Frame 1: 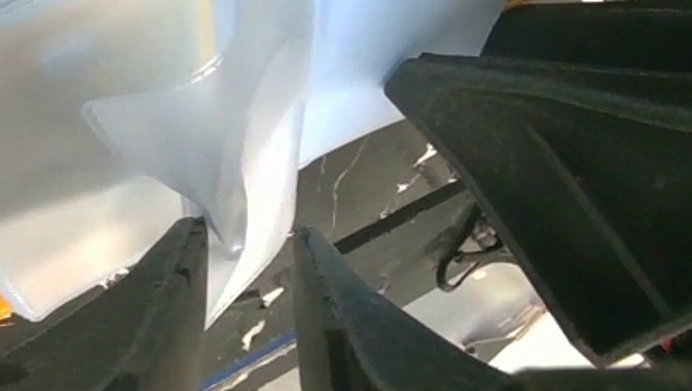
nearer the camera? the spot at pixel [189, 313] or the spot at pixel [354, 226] spot at pixel [189, 313]
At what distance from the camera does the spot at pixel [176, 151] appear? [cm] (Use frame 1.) 14.2
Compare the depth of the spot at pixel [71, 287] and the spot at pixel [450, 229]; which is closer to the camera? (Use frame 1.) spot at pixel [71, 287]
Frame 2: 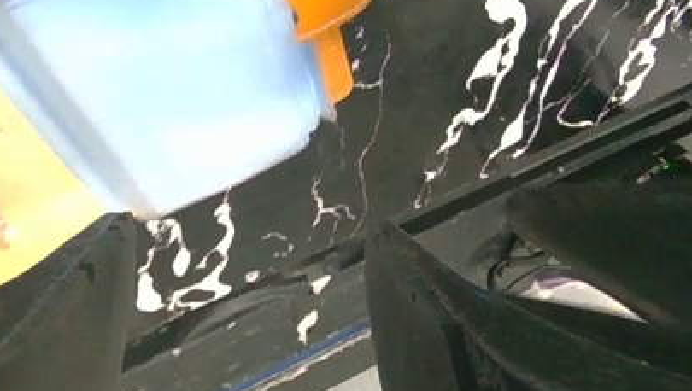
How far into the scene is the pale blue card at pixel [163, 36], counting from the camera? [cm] 17.5
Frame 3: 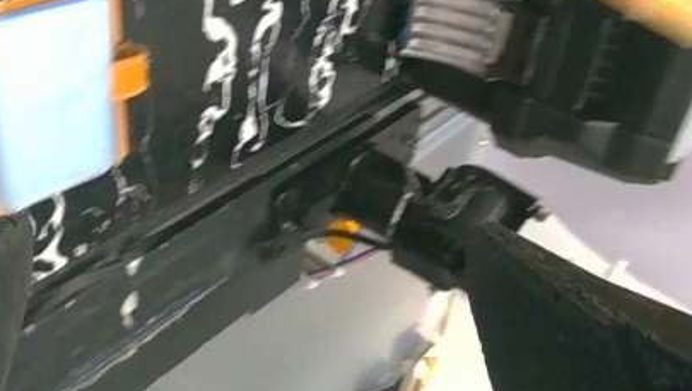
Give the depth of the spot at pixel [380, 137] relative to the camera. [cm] 62.8
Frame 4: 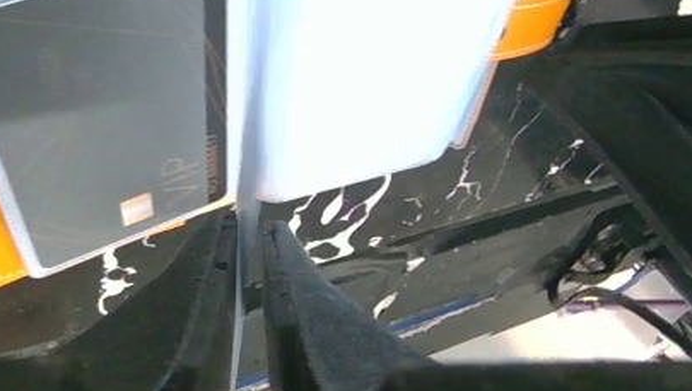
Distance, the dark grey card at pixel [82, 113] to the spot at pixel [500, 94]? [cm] 15.0
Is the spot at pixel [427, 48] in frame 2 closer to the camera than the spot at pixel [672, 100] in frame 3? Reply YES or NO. YES
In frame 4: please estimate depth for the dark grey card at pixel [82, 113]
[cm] 15.4
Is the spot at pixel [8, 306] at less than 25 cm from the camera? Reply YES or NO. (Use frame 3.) YES
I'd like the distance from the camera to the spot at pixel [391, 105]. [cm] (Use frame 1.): 19.6
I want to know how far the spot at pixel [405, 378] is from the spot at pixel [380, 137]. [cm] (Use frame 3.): 49.8
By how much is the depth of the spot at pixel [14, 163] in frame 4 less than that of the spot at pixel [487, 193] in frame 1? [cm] 2.5
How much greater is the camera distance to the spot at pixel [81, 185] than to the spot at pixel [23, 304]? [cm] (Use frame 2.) 10.5
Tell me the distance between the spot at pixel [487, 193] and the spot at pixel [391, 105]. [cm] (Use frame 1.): 3.5
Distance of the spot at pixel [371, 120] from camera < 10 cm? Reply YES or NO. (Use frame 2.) NO
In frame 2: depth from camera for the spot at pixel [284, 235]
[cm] 29.9
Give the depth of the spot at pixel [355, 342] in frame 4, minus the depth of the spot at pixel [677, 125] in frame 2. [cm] -36.4
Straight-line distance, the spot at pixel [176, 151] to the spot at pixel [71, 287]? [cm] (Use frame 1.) 4.8
